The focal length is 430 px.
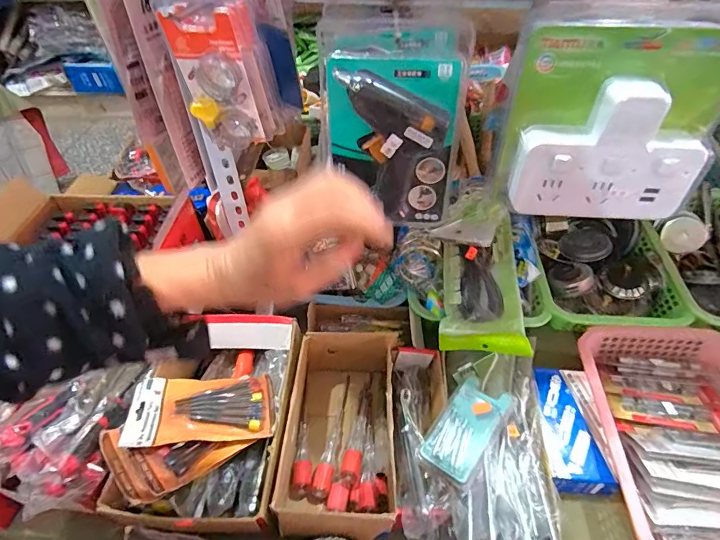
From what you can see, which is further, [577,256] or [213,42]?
[577,256]

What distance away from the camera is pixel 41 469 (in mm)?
433

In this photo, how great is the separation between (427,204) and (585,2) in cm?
22.4

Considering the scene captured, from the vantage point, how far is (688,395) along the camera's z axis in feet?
1.925

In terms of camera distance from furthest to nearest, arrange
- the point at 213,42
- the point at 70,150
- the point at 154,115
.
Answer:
the point at 70,150 → the point at 154,115 → the point at 213,42

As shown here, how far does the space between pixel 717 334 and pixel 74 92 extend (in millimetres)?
2381

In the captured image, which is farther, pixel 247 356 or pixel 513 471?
pixel 247 356

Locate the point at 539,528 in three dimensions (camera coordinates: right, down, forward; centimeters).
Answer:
(19.1, 27.4, 45.3)

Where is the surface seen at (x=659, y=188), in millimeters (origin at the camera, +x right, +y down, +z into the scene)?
(253, -69, 360)

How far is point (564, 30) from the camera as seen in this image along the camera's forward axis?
31.4 centimetres

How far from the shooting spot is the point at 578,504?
0.540 m

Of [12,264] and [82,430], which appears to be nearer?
[12,264]

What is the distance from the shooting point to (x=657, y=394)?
23.17 inches

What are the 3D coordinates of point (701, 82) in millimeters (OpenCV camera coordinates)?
(261, -143, 326)

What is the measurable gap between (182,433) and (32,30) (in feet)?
6.578

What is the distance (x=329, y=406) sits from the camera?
62.0 centimetres

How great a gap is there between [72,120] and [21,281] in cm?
215.8

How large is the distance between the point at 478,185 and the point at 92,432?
2.115 feet

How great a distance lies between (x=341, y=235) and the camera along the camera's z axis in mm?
285

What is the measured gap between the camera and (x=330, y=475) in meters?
0.536

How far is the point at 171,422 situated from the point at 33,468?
0.134m

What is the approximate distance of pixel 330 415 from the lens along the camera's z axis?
1.998ft

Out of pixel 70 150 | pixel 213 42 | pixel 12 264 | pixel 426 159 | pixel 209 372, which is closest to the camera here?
pixel 12 264
